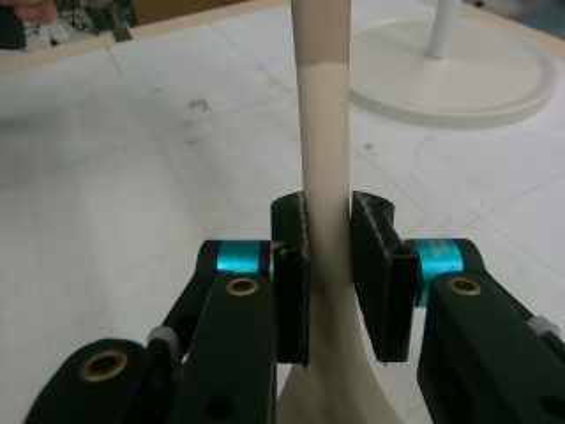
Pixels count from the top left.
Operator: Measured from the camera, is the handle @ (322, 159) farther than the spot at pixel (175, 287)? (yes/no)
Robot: No.
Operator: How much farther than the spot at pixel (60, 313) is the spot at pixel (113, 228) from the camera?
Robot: Roughly 0.040 metres.
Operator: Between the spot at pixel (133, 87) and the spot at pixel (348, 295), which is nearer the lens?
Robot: I'd say the spot at pixel (348, 295).
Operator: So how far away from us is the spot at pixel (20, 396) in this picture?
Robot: It's roughly 0.175 metres from the lens.
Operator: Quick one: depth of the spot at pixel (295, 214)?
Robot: 0.093 metres, roughly.
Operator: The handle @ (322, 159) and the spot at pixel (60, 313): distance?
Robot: My estimate is 0.179 metres.
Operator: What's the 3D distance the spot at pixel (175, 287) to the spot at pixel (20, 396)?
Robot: Just about 0.083 metres.
